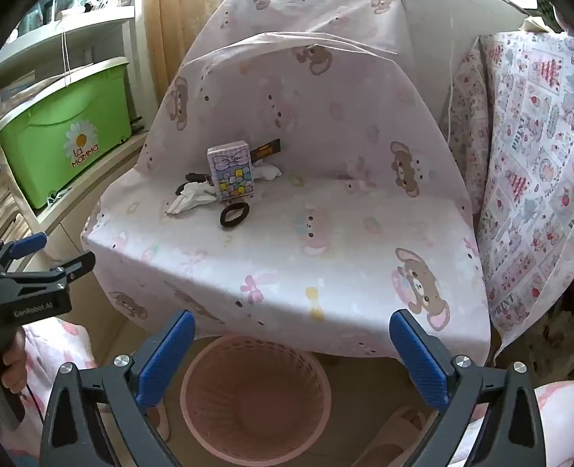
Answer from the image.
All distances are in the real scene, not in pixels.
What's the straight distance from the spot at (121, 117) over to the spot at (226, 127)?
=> 0.490 m
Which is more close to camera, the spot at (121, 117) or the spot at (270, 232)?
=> the spot at (270, 232)
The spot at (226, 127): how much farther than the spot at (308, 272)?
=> 0.112 m
